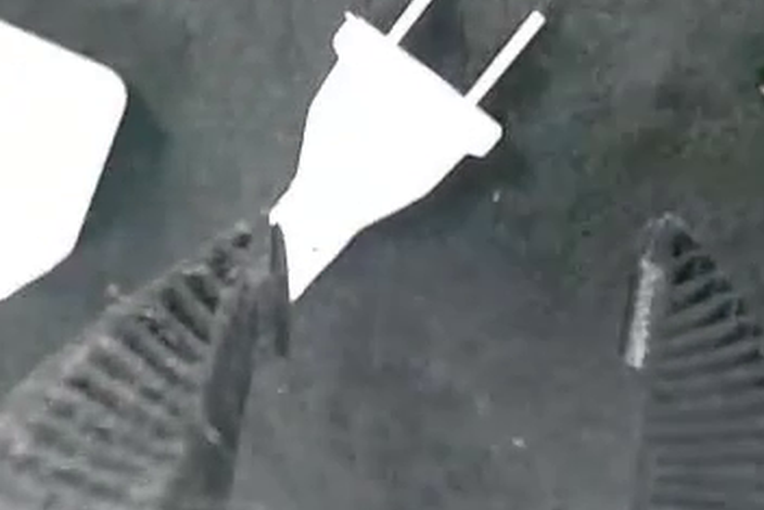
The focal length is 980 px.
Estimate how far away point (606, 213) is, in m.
0.133
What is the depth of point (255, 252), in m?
0.118
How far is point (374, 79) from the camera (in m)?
0.129
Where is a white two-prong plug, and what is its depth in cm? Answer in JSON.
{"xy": [387, 135], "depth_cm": 12.9}
